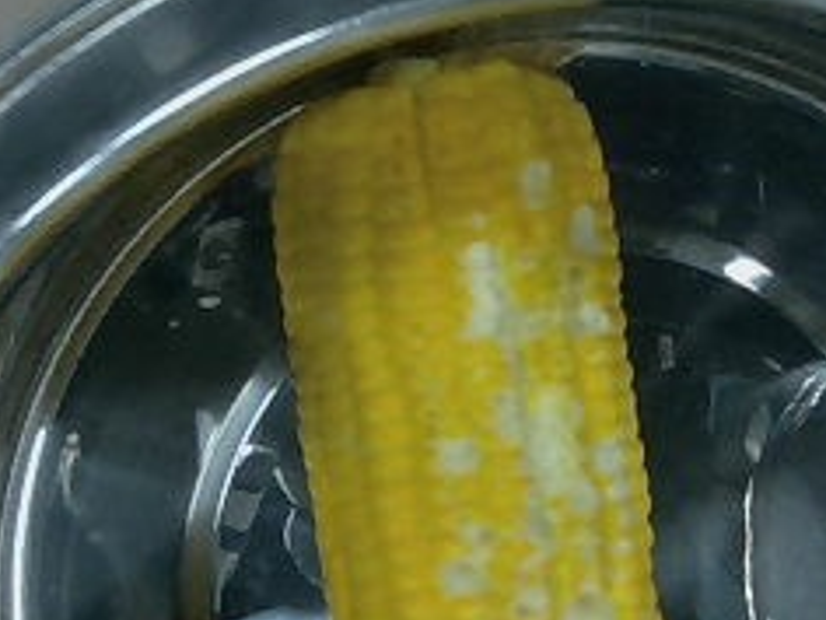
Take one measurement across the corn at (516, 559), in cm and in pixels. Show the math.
True size: about 4.8 cm
Opposite edges: (327, 583), (647, 544)
Apparent size = sqrt((647 - 327)^2 + (583 - 544)^2) = 322 px
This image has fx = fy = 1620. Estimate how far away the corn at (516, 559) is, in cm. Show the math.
Distance = focal length * true size / apparent size = 1620 * 4.8 / 322 = 24.1 cm
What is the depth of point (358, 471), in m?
0.235
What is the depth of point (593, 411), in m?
0.235
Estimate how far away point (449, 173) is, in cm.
22.6
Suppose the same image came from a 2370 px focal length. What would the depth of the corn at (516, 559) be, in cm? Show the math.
Distance = focal length * true size / apparent size = 2370 * 4.8 / 322 = 35.3 cm
